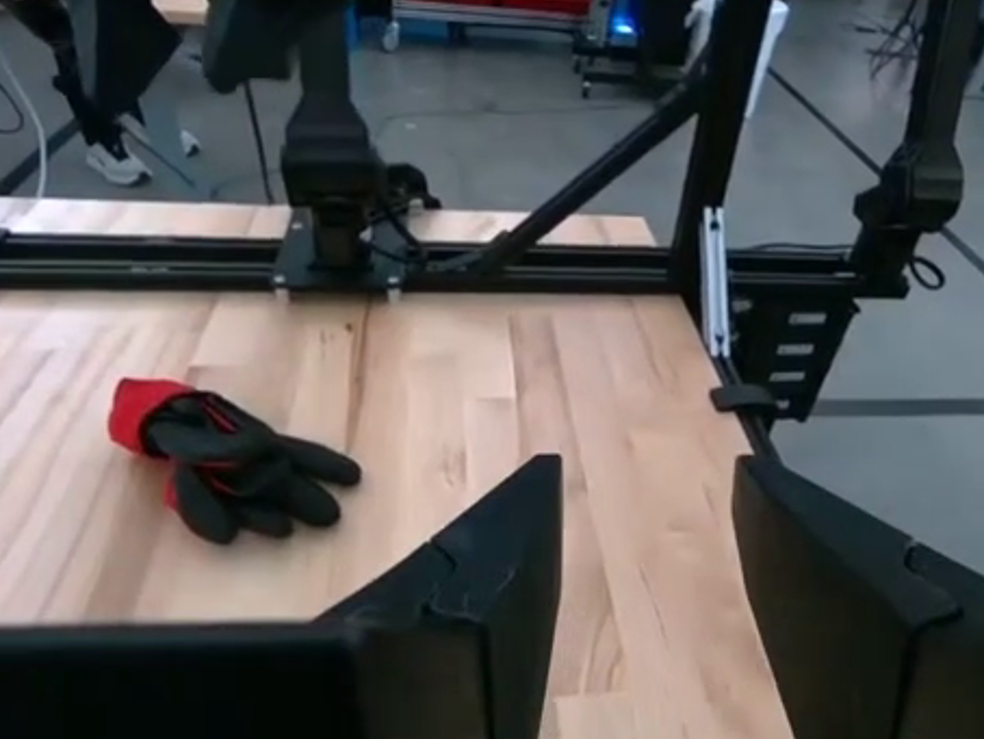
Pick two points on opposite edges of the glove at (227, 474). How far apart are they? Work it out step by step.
Actual span ≈ 17.5 cm
Edge pixels: (109, 418), (330, 523)
Apparent span = √((330 - 109)² + (523 - 418)²) = 245 px
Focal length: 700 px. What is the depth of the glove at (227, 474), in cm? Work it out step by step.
Depth = focal length · actual span / apparent span = 700 · 17.5 / 245 = 50.0 cm
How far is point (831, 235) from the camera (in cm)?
292.0
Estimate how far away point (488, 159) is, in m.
3.132
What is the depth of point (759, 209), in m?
3.044
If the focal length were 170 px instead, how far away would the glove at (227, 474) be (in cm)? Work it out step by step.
Depth = focal length · actual span / apparent span = 170 · 17.5 / 245 = 12.1 cm
